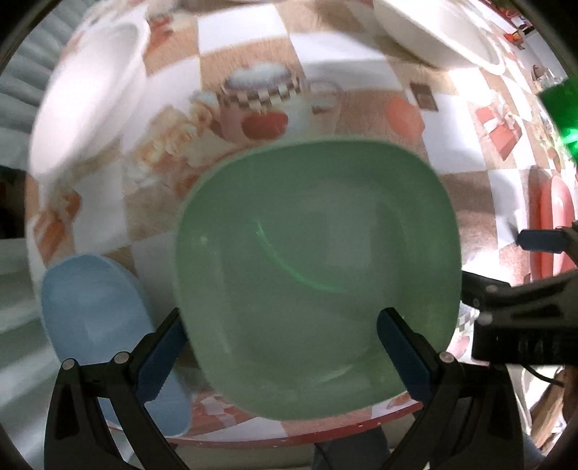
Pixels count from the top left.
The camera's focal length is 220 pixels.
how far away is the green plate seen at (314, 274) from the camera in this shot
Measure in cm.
It's roughly 12.9 cm from the lens.
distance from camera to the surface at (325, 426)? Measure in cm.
14.0 cm.
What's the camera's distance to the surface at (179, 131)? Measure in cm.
Roughly 13.1 cm.
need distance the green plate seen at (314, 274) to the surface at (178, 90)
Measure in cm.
I'd say 16.9 cm.
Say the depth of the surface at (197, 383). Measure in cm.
13.8 cm, roughly.
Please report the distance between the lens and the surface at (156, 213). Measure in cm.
Approximately 13.4 cm.
